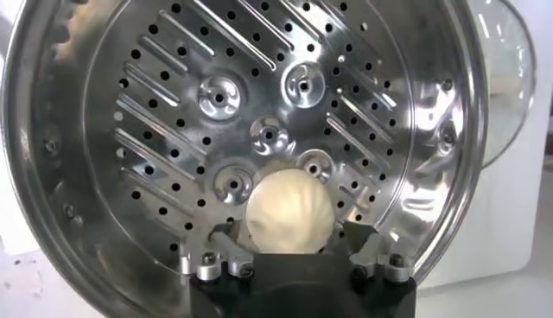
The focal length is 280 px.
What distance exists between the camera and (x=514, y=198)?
20.46 inches

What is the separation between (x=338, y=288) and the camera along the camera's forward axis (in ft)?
0.446

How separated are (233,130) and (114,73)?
0.095 meters

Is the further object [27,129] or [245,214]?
[245,214]

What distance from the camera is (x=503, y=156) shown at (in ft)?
1.616

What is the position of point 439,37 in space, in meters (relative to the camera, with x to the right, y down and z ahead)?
(0.120, -0.092, 0.211)

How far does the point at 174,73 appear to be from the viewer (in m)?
0.217

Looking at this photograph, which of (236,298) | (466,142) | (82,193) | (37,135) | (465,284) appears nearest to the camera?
(236,298)

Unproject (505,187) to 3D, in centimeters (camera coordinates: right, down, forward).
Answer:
(40.9, 5.0, 50.8)

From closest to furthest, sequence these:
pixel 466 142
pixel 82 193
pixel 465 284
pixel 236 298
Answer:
pixel 236 298 → pixel 82 193 → pixel 466 142 → pixel 465 284

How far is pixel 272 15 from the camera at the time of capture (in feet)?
0.741

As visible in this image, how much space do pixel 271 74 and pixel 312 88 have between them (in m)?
0.037

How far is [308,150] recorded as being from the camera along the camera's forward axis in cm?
25.0

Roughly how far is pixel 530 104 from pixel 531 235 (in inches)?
10.24

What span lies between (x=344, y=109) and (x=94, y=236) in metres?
0.216

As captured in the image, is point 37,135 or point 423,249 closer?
point 37,135

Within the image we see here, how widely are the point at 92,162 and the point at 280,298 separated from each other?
0.536ft

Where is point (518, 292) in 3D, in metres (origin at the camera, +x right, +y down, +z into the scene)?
(0.420, 0.233, 0.495)

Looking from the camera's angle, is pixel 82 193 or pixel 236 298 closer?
pixel 236 298

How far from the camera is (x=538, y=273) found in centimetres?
54.4

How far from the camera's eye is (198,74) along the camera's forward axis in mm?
220

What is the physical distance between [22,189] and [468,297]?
0.613 m

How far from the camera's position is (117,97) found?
0.207 metres
